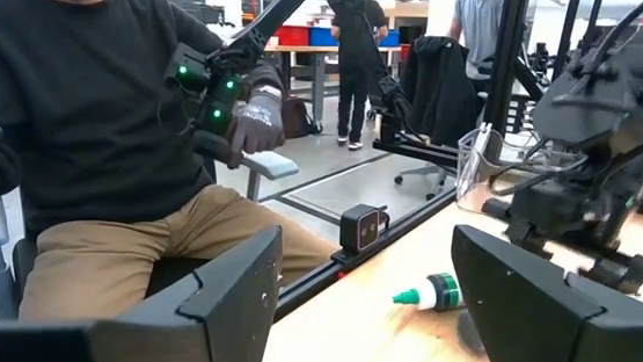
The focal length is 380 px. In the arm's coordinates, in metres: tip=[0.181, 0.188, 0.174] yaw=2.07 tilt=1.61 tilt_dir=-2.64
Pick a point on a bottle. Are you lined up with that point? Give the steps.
Bottle: pixel (435, 295)
Spot straight below the gripper: below the image
Error right in the image ≈ 0.088 m
Error up in the image ≈ 0.200 m
Image right, in the arm's axes = (cos(yaw), sin(yaw)) = (cos(2.07), sin(2.07)) = (-0.479, 0.878)
Image up, in the arm's axes = (-sin(yaw), cos(yaw)) = (-0.878, -0.479)
Move = error right × image right + error up × image up = 0.088 × (-0.479, 0.878) + 0.200 × (-0.878, -0.479) = (-0.218, -0.019) m
New position = tip + move = (0.181, 0.188) + (-0.218, -0.019) = (-0.037, 0.169) m
Length of the move = √((-0.218)² + (-0.019)²) = 0.219 m
Lined up (within 0.02 m)? 0.219 ≥ 0.02, so no
